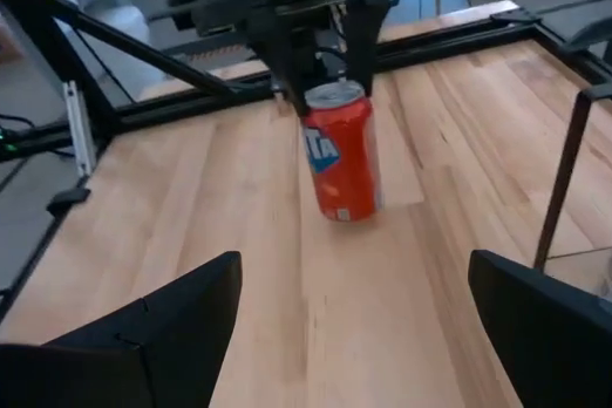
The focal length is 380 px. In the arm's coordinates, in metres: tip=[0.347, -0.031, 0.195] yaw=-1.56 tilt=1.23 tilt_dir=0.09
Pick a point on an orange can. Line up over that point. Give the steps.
Orange can: pixel (339, 153)
Going straight down, the gripper lands: below the image
Gap right in the image ≈ -0.018 m
Gap up in the image ≈ 0.204 m
Image right, in the arm's axes = (cos(yaw), sin(yaw)) = (cos(-1.56), sin(-1.56)) = (0.011, -1.000)
Image up, in the arm's axes = (-sin(yaw), cos(yaw)) = (1.000, 0.011)
Move = gap right · image right + gap up · image up = -0.018 · (0.011, -1.000) + 0.204 · (1.000, 0.011) = (0.204, 0.020) m
New position = tip + move = (0.347, -0.031) + (0.204, 0.020) = (0.551, -0.011) m
Distance to move = √(0.204² + 0.020²) = 0.205 m
Lined up to begin with (within 0.02 m)? 0.205 ≥ 0.02, so no
